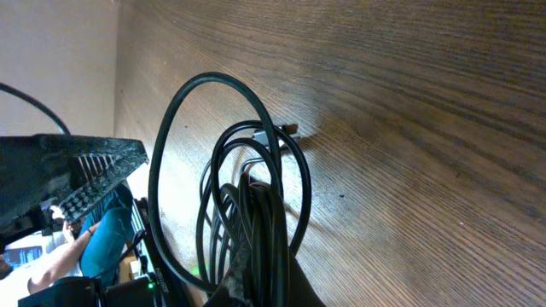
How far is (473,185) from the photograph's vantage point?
114 millimetres

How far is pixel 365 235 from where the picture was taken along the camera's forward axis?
0.509ft

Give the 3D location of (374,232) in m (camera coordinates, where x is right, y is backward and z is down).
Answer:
(0.056, -0.151, 0.043)

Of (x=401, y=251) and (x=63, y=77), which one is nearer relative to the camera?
(x=401, y=251)

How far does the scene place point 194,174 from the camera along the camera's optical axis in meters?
0.34

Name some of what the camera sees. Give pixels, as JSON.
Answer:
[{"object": "cables", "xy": [254, 212]}]

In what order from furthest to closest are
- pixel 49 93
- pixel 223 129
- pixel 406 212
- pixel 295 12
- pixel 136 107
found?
pixel 49 93
pixel 136 107
pixel 223 129
pixel 295 12
pixel 406 212

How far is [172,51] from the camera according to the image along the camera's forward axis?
389mm

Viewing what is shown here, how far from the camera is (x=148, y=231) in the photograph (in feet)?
1.52

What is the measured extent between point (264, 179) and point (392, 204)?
108 mm

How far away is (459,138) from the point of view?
0.384ft

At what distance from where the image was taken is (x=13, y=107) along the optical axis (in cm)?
63.7

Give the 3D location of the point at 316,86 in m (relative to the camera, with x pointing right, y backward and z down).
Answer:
(0.030, -0.180, -0.043)

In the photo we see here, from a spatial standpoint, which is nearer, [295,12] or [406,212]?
[406,212]

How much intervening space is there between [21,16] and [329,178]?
0.76 metres

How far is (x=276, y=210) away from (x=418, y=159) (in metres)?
0.08

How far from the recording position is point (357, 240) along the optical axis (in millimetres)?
159

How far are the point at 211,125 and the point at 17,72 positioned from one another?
24.05 inches
